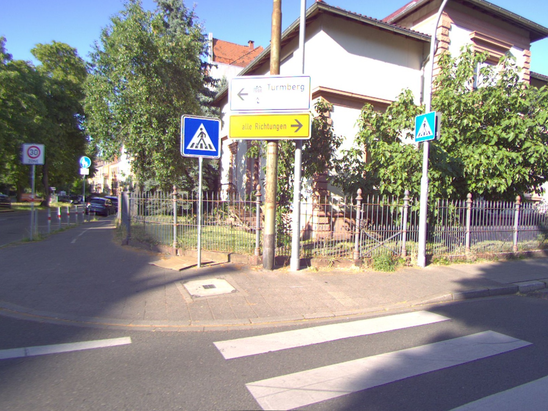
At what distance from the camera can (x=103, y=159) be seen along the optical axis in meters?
11.6

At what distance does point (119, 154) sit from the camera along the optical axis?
38.9 ft

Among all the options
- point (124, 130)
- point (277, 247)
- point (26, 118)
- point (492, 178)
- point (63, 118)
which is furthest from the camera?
point (63, 118)

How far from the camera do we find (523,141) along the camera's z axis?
30.7 ft

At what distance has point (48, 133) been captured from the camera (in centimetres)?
2908

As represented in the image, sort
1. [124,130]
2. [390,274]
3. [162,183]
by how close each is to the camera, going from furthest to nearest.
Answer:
[162,183]
[124,130]
[390,274]

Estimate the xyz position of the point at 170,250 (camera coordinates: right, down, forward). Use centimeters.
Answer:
(-251, 104, 810)

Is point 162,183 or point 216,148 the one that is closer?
point 216,148

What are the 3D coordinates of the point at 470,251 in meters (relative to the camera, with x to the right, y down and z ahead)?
(5.03, 1.15, 8.74)

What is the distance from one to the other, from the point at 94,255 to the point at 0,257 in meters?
2.23

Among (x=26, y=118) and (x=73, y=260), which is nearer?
(x=73, y=260)

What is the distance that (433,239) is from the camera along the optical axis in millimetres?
11167

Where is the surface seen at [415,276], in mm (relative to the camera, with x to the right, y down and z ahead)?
(2890, 1394, 6947)

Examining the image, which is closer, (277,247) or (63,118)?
(277,247)

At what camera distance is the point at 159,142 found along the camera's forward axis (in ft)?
41.4

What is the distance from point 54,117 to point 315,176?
3448 centimetres

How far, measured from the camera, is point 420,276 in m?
6.92

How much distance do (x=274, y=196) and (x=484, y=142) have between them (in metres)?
7.12

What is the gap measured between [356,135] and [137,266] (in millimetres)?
8268

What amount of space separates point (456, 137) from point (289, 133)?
8246 millimetres

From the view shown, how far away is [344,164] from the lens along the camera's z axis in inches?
409

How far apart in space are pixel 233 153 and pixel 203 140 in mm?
12565

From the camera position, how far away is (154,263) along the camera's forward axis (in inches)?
280
